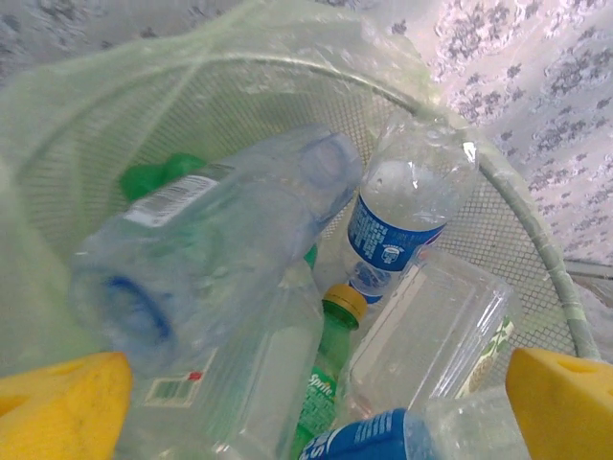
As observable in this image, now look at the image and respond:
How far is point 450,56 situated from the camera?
304 millimetres

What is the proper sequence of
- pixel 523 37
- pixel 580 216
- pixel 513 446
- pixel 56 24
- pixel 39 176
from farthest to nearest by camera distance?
1. pixel 580 216
2. pixel 523 37
3. pixel 56 24
4. pixel 513 446
5. pixel 39 176

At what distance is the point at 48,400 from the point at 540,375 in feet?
0.321

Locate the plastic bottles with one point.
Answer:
(397, 216)

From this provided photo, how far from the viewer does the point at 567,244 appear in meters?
0.642

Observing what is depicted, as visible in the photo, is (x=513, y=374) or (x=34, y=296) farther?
(x=34, y=296)

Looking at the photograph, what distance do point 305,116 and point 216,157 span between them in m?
0.058

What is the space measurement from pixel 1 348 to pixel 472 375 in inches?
7.66

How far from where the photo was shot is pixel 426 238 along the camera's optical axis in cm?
20.8

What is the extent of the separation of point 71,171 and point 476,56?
0.304m

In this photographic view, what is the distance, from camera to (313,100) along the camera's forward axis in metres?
0.200

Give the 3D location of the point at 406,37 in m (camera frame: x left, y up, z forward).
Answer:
(-0.074, 0.148, 0.288)

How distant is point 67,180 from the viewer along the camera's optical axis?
0.142 meters

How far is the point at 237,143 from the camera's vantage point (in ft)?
0.708

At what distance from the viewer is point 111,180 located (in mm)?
170

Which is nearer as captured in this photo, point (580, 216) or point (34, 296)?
point (34, 296)

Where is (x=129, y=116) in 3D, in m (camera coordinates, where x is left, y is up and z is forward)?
(0.076, 0.048, 0.156)

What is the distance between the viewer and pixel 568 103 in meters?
0.356
